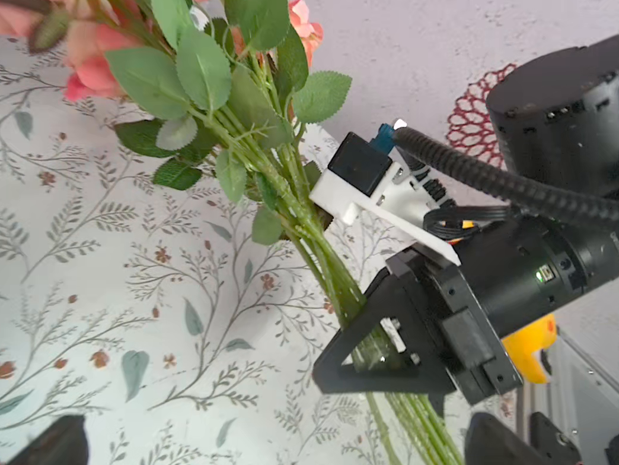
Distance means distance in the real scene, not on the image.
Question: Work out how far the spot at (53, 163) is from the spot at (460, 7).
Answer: 0.525 m or so.

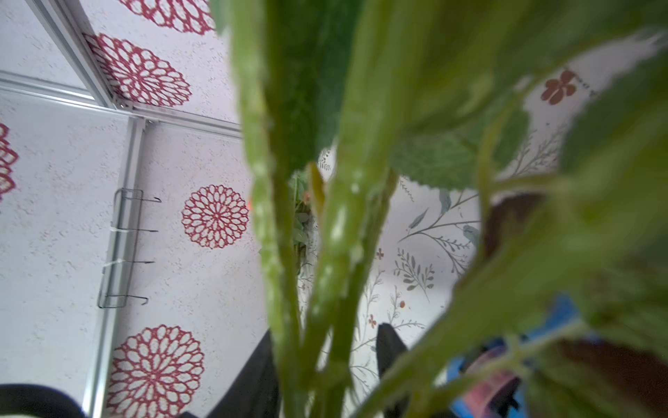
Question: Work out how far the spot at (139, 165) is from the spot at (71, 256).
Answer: 0.228 m or so.

